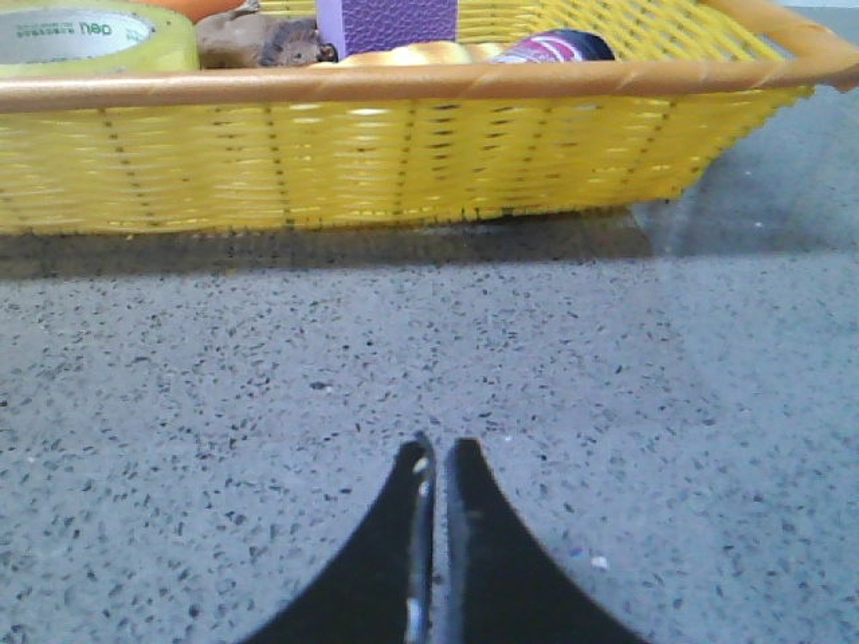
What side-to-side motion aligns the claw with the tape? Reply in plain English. 16.7cm to the left or so.
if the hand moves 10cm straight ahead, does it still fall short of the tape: yes
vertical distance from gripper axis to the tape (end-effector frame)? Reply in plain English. Should be 8.0cm up.
